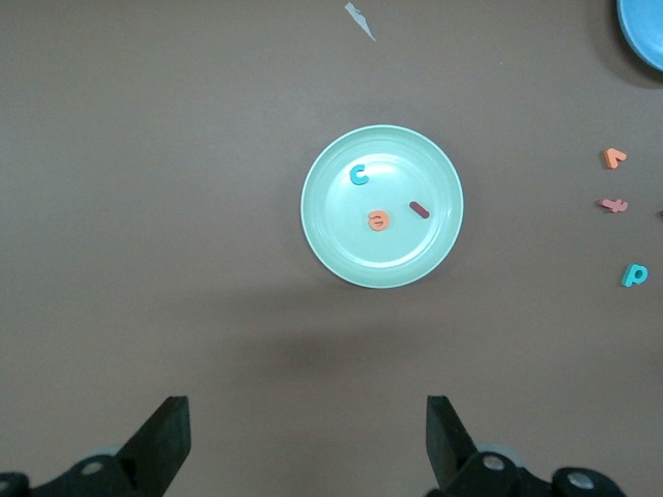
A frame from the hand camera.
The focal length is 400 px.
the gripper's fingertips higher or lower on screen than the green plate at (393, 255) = lower
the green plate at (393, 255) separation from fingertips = 36.2 centimetres
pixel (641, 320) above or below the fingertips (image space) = above
